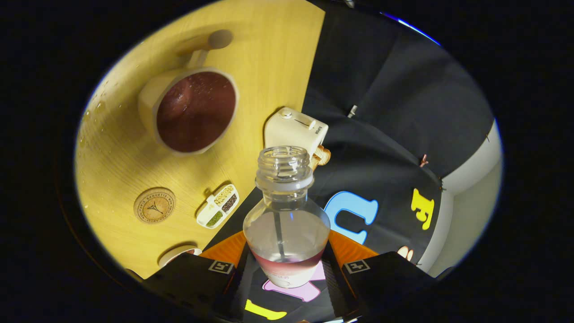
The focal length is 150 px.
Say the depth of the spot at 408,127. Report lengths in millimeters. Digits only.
766
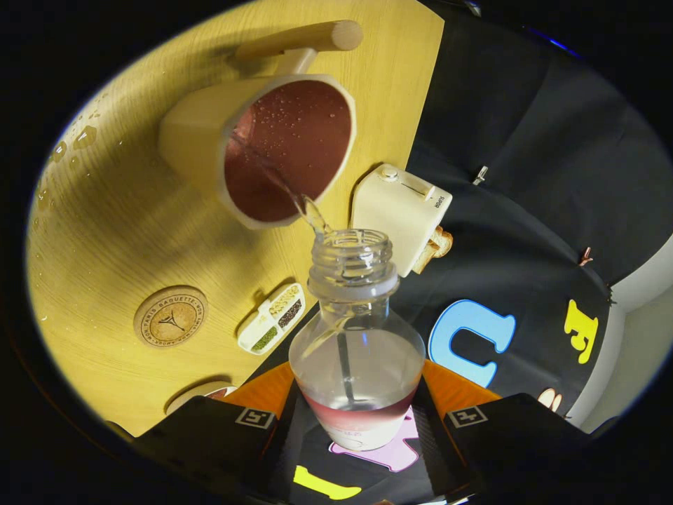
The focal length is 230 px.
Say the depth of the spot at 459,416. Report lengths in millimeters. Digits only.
55
